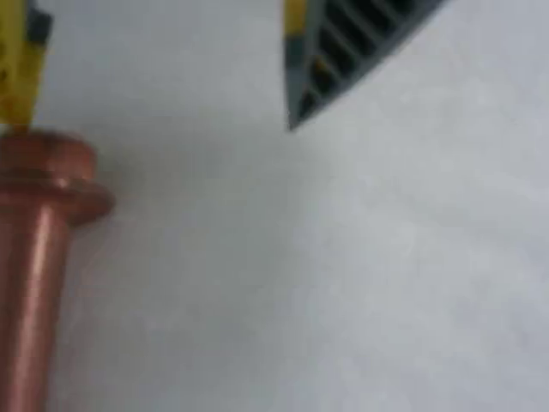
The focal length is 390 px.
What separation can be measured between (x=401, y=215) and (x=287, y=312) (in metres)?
0.054

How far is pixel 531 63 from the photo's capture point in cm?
12.1

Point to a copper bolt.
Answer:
(39, 257)

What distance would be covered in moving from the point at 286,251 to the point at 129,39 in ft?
0.276

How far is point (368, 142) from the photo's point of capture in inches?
4.99

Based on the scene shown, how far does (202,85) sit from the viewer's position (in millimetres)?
121

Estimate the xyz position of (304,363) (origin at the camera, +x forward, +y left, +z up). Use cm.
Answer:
(15.2, -1.5, -6.3)

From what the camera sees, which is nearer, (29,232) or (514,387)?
(29,232)

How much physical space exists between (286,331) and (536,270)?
0.308 ft

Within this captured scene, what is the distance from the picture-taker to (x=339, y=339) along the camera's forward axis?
0.149 metres

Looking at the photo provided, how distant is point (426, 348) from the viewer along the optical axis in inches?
5.95

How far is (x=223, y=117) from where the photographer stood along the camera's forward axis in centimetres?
12.4

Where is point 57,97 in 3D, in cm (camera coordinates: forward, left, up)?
(12.1, 6.4, 3.2)

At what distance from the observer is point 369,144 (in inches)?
4.99

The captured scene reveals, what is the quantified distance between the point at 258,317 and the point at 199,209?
1.85 inches

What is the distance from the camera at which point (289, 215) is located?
0.438 ft
